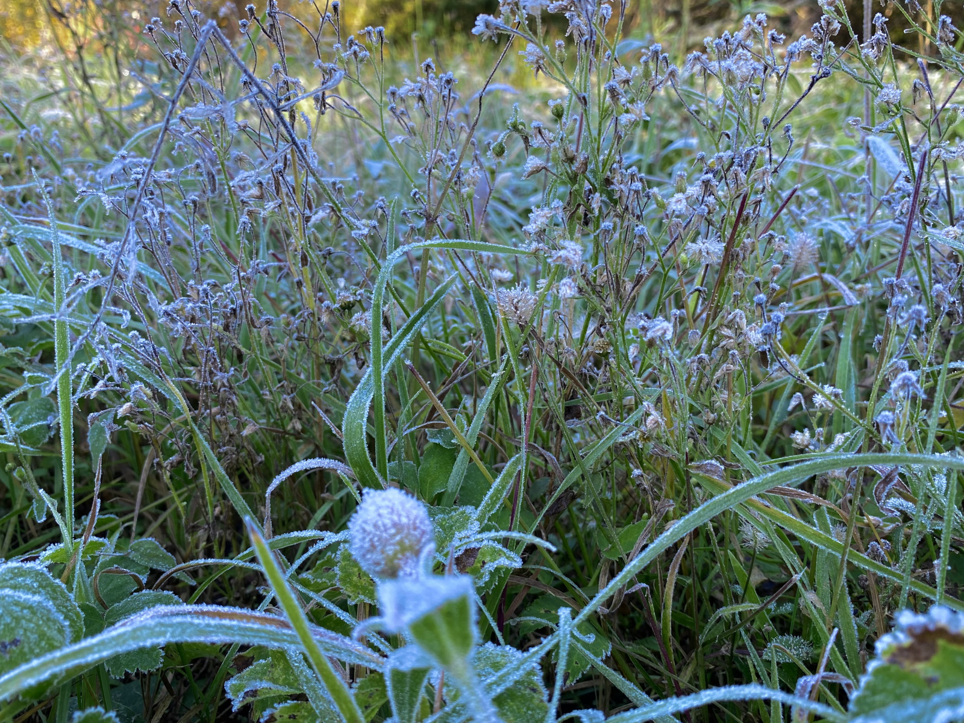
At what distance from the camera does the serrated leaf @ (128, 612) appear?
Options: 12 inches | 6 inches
12 inches
